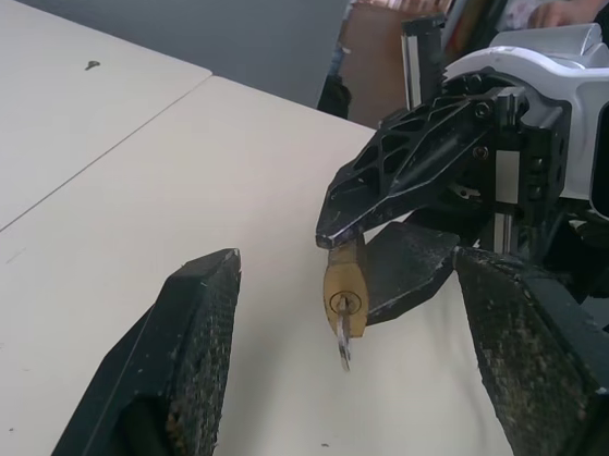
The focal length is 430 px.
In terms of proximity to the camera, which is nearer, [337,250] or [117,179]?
[337,250]

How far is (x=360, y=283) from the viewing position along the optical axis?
0.104 m

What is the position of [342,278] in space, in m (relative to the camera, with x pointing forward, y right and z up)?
(0.104, 0.009, -0.012)

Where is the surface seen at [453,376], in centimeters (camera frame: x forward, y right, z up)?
(28.6, 10.0, -9.9)

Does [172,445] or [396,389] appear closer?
[172,445]

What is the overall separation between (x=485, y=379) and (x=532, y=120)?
84 mm

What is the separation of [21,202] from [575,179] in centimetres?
33.2

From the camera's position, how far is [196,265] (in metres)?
0.087

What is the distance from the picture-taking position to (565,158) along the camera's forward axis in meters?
0.141

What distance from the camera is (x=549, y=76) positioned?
5.40 inches

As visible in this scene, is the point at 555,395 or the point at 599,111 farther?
the point at 599,111

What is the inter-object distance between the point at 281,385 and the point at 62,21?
59.6 centimetres

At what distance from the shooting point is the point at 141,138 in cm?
40.7

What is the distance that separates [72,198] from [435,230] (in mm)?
276

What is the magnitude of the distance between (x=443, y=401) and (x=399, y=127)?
7.98 inches

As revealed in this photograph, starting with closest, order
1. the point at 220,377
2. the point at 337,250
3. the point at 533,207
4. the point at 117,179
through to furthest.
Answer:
the point at 220,377
the point at 337,250
the point at 533,207
the point at 117,179

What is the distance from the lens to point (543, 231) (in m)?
0.155

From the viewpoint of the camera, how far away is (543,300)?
0.068 metres

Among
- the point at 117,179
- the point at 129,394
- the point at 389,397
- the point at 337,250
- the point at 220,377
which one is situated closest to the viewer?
the point at 129,394

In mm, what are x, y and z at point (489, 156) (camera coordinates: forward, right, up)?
(136, 59, 23)

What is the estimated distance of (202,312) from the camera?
72 millimetres

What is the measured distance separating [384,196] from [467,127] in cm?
4.1

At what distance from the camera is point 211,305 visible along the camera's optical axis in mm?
78
